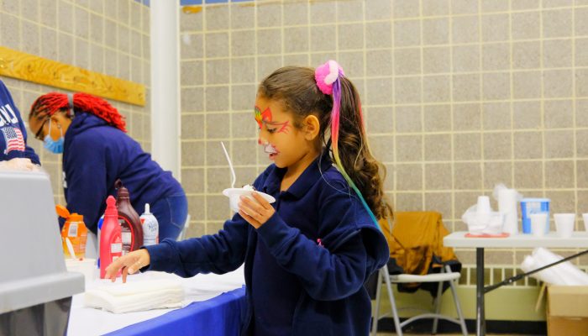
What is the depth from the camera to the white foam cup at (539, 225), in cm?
338.1
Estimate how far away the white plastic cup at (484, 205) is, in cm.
346.1
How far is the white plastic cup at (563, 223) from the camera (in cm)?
330.9
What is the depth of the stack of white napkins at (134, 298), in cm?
143.1
